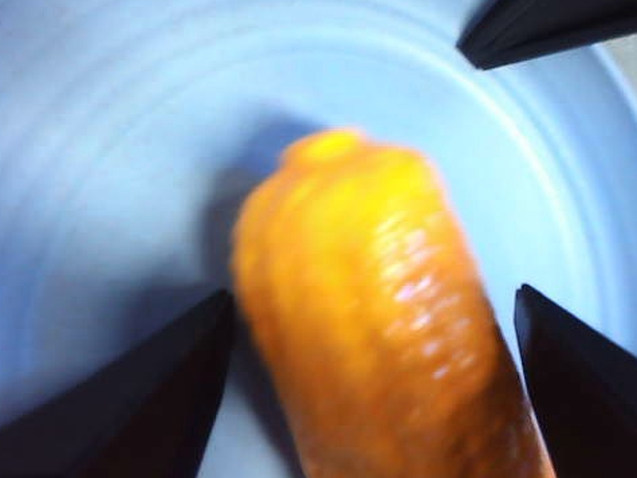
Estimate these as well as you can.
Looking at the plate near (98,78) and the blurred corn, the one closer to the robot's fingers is the blurred corn.
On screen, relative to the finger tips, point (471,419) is lower.
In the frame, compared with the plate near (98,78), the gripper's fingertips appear lower.
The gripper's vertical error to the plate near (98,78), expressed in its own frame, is 0.042 m up.
